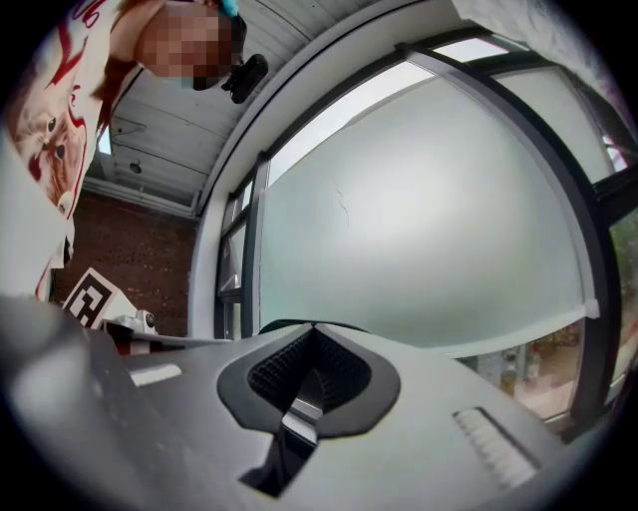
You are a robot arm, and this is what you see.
- Which lies at the greater depth: the spot at (216, 258) or the spot at (295, 158)? Tell me briefly.
- the spot at (216, 258)
- Can you tell me which is farther away, the spot at (269, 174) or the spot at (251, 170)? Tell me briefly.
- the spot at (251, 170)
- Using depth, how far is the spot at (438, 318) from the spot at (199, 239)? I need it in meters. Tell me briefly.
- Looks like 2.32 meters.
- depth check: the spot at (438, 318) vs the spot at (392, 242), which is farther
Answer in a sentence.
- The spot at (392, 242) is the farther one.
- How far from the spot at (295, 158) is the spot at (392, 242)? I need it in meters. Tell me briefly.
- Somewhere around 1.00 meters.
